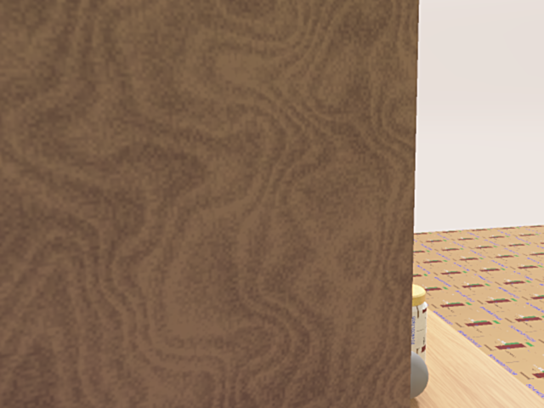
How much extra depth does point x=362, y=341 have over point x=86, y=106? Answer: 8.6 cm.
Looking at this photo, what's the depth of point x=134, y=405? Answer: 27.5 cm.
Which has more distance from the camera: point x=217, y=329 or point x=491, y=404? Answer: Point x=491, y=404.
